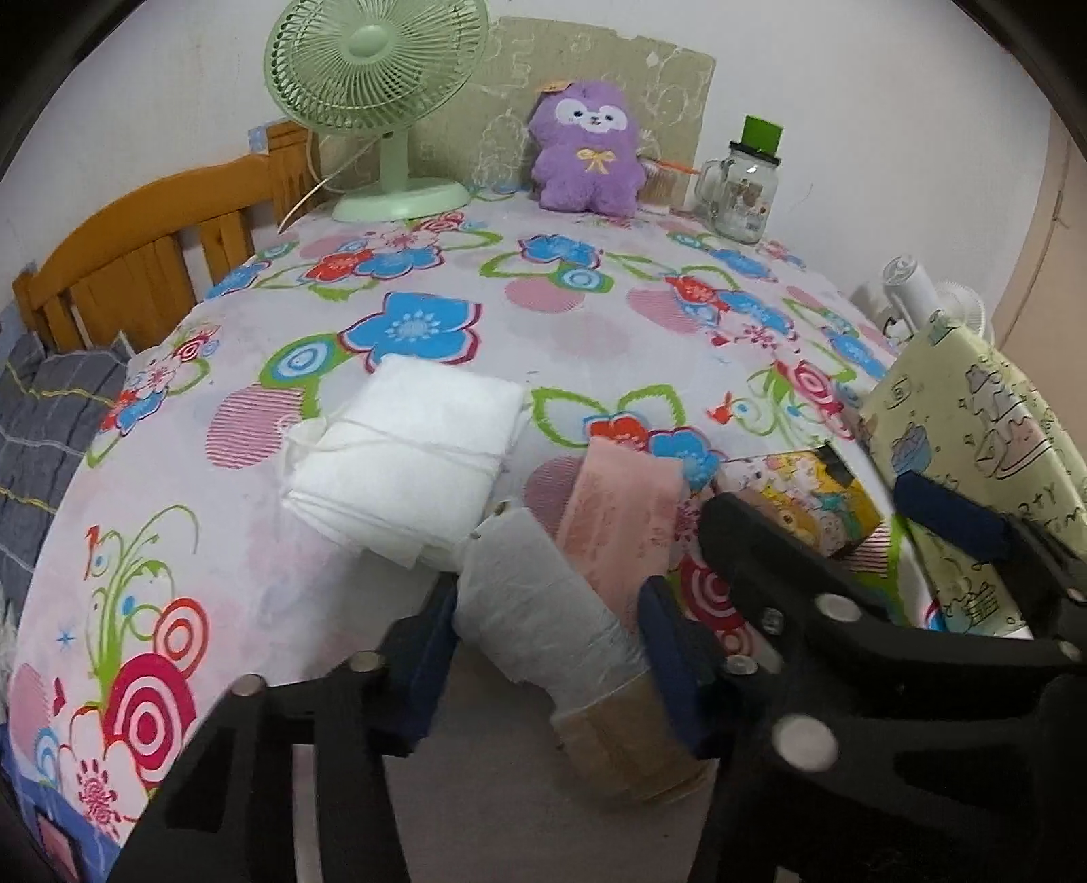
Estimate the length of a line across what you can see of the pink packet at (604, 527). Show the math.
Real span ≈ 3.9 cm
Opposite edges: (563, 512), (669, 552)
Apparent span = √((669 - 563)² + (552 - 512)²) = 113 px
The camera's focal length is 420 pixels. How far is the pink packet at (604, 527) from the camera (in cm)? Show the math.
Distance = focal length · real span / apparent span = 420 · 3.9 / 113 = 14.5 cm
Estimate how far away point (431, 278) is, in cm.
26.9
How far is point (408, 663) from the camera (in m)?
0.075
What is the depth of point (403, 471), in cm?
12.9
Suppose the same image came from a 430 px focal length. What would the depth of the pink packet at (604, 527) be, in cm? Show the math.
Distance = focal length · real span / apparent span = 430 · 3.9 / 113 = 14.8 cm
